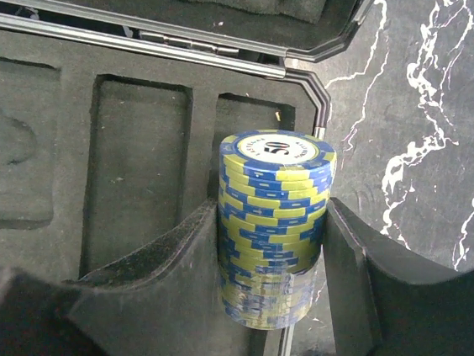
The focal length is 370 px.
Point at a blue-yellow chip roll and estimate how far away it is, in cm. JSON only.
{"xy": [275, 196], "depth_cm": 11.6}
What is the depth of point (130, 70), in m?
0.153
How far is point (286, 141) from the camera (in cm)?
13.9
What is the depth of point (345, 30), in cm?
16.5
